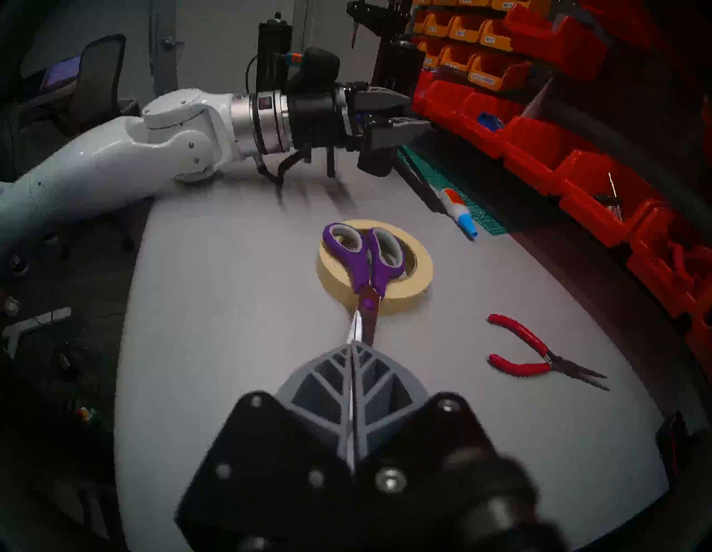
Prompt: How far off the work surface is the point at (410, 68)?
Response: 16.8cm

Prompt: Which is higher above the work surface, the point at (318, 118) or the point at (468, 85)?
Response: The point at (468, 85)

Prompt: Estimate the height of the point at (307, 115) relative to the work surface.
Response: 10.4cm

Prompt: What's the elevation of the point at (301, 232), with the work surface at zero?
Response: 0.0cm

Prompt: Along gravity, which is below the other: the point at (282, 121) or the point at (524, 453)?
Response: The point at (524, 453)

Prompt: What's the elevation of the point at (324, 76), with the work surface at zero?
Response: 14.6cm

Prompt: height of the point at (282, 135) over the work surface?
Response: 8.0cm

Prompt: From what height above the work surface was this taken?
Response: 18.9cm

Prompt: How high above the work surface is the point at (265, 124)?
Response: 9.1cm

